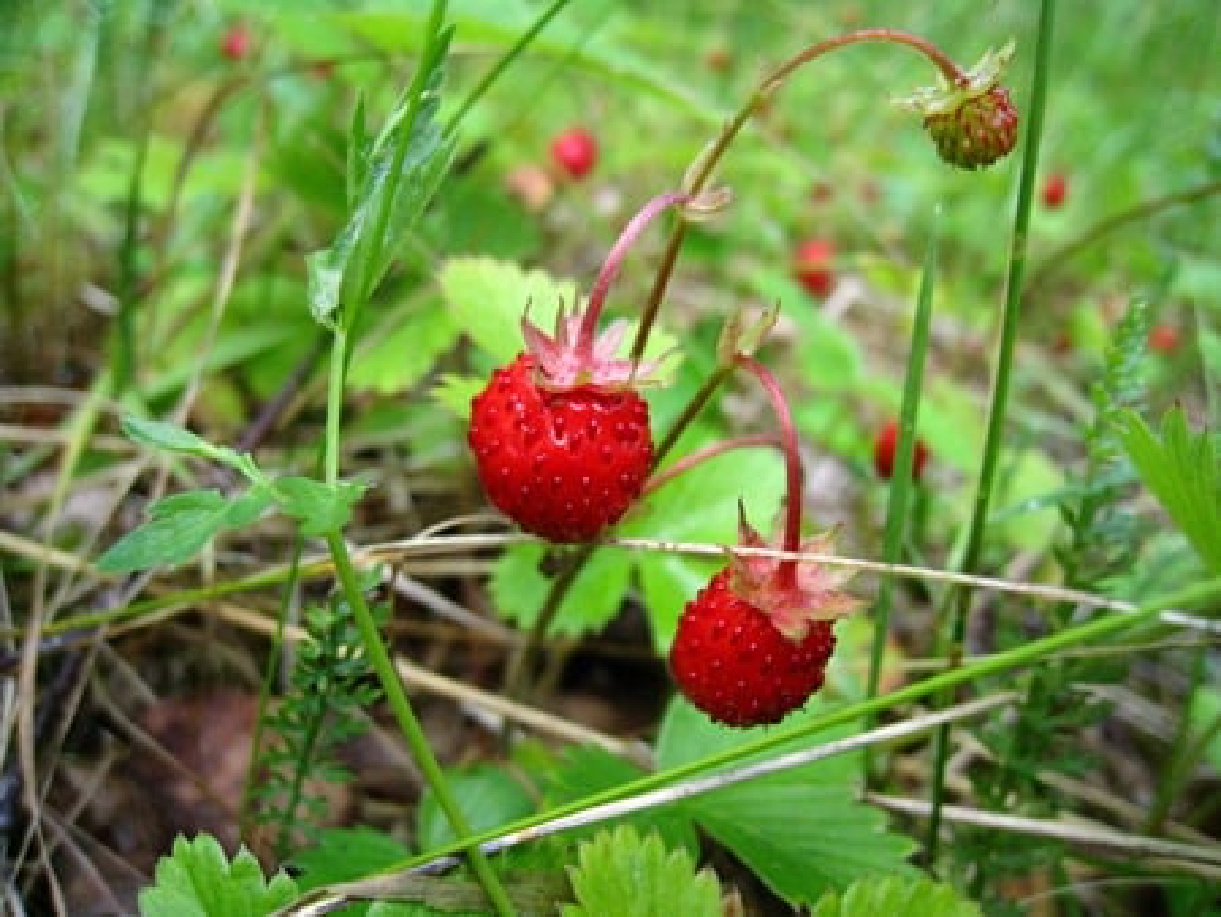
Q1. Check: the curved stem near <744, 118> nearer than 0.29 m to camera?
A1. yes

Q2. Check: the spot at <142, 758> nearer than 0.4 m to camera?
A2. yes

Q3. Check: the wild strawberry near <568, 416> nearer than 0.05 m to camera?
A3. no

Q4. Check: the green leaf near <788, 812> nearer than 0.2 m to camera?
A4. yes

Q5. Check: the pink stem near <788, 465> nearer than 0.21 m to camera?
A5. yes

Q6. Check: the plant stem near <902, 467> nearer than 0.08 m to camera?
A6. no

